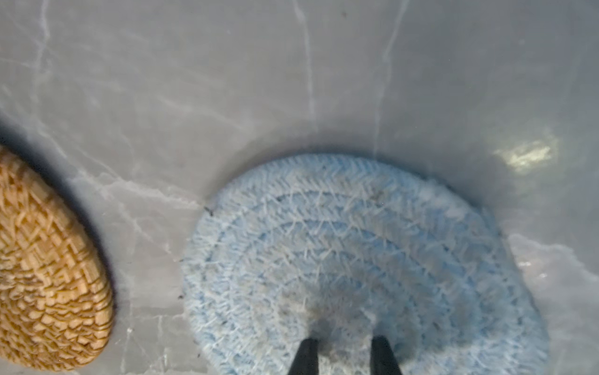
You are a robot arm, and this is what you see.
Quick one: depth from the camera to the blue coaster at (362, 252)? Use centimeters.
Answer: Around 8.8 centimeters.
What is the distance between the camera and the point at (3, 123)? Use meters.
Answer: Somewhere near 0.119 meters.
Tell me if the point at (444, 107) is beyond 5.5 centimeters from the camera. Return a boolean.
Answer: True
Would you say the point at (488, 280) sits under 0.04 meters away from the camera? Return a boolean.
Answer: False
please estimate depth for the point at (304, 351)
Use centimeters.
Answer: It's roughly 8.9 centimeters from the lens.
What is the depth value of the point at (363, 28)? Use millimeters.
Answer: Depth: 69 millimeters.
